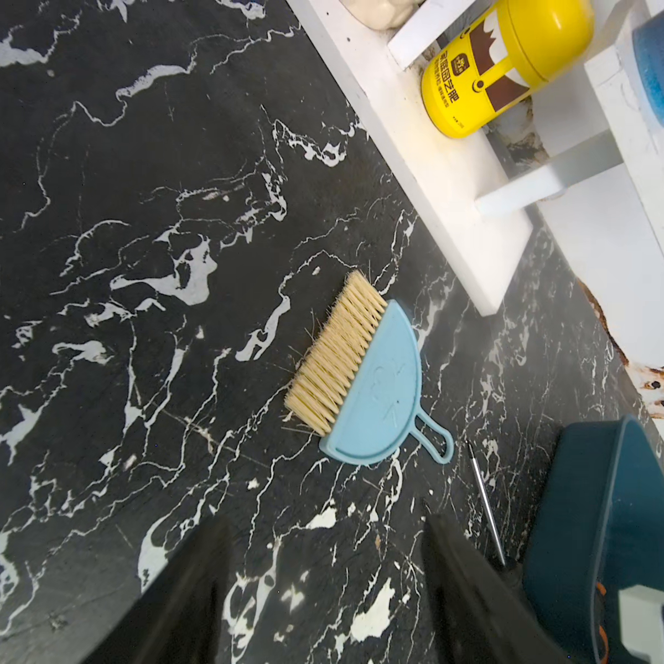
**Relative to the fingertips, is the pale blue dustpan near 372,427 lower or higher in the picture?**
higher

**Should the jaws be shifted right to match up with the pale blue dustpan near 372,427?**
yes

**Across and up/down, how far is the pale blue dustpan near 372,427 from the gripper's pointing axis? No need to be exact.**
right by 3 centimetres / down by 9 centimetres

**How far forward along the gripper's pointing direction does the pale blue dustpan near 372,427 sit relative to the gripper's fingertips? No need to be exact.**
around 14 centimetres

